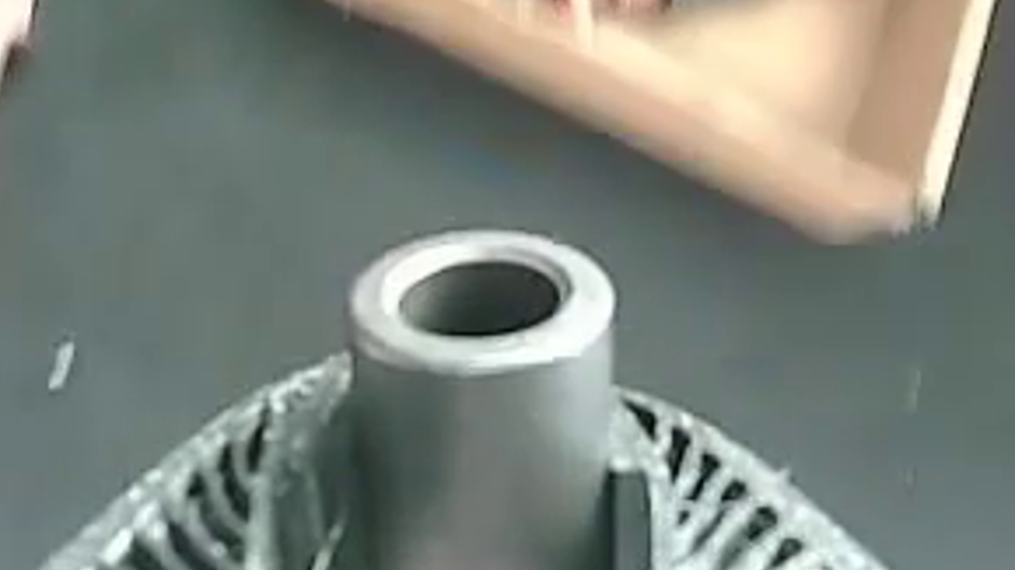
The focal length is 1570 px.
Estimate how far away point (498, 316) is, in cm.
12.6
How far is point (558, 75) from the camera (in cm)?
36.6
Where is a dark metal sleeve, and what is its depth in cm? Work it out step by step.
Pixel: (470, 449)
Edges: (362, 494), (610, 494)
Apparent size = 610 - 362 = 248 px
Real size ~ 1.9 cm
Distance from the camera = focal length * real size / apparent size = 1570 * 1.9 / 248 = 12.0 cm
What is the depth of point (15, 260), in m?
0.33
